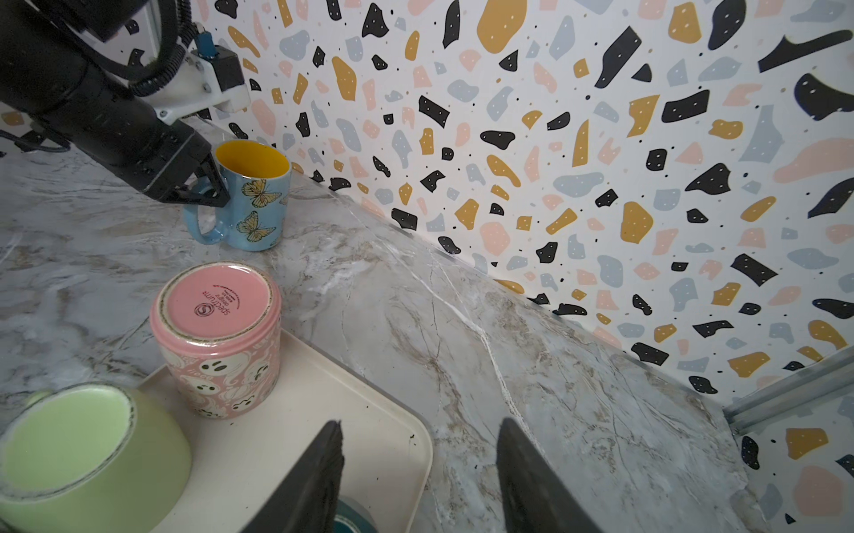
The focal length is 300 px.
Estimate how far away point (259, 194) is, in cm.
36.2
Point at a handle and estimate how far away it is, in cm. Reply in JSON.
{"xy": [215, 236], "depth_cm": 37.8}
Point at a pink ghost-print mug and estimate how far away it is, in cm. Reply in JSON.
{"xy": [217, 306], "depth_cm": 23.4}
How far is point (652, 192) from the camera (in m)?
0.42
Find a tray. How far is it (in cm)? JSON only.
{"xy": [247, 450], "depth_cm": 27.1}
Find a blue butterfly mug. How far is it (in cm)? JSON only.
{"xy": [253, 165], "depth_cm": 40.6}
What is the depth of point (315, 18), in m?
0.47
